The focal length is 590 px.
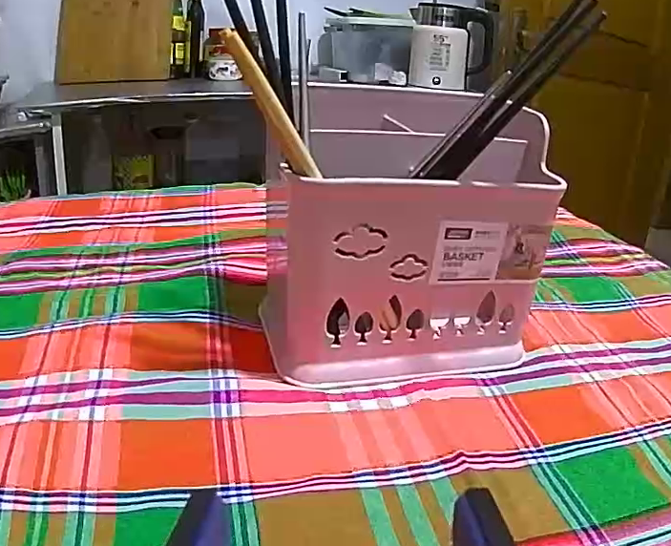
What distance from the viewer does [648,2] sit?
1.58m

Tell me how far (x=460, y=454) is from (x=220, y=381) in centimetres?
12.4

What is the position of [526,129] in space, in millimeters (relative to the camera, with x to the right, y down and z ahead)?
(109, -85, 321)

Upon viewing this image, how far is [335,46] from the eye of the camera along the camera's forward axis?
1.60 metres

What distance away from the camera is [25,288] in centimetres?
35.8

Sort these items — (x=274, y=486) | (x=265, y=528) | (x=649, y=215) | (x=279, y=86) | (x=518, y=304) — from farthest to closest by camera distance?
(x=649, y=215)
(x=518, y=304)
(x=279, y=86)
(x=274, y=486)
(x=265, y=528)

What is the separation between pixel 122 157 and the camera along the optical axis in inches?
58.78

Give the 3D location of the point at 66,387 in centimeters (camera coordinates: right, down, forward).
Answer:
(-13.6, 5.4, 27.0)

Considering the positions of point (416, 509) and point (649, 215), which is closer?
point (416, 509)

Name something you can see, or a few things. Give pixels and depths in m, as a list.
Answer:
- cutting board (117, 8): 1.409 m
- counter (144, 94): 1.222 m
- plaid tablecloth (38, 423): 0.243 m
- pink utensil basket (406, 279): 0.286 m
- wooden utensil (274, 108): 0.237 m
- kettle (444, 46): 1.342 m

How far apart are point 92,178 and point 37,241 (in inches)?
43.42

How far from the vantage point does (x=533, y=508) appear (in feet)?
0.73

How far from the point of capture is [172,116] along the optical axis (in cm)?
152.0

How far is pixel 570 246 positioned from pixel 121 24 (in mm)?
1379

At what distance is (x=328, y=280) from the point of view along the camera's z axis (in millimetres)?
276

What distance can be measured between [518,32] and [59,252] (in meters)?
1.43

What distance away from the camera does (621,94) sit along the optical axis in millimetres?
1689

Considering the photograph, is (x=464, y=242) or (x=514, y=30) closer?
(x=464, y=242)
